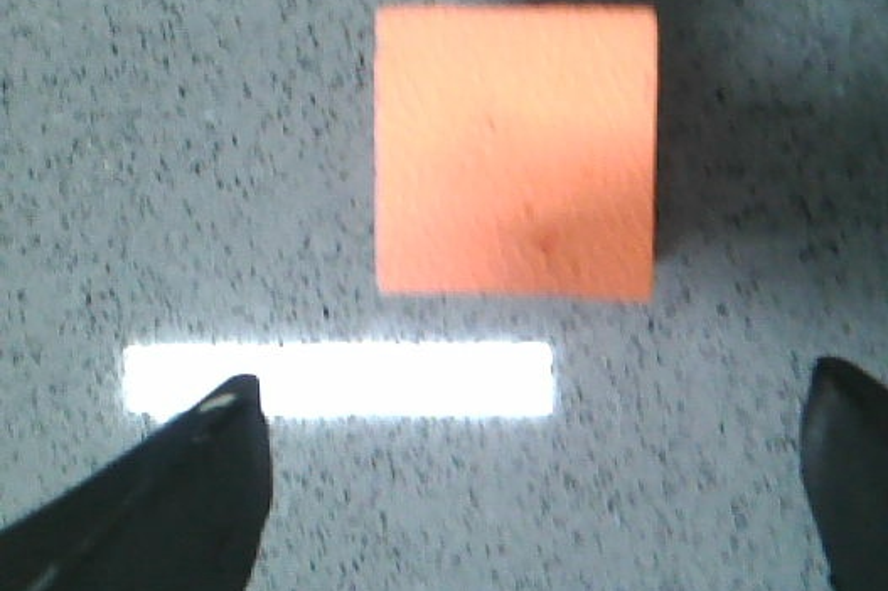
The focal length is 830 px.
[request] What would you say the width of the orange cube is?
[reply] 60 millimeters.
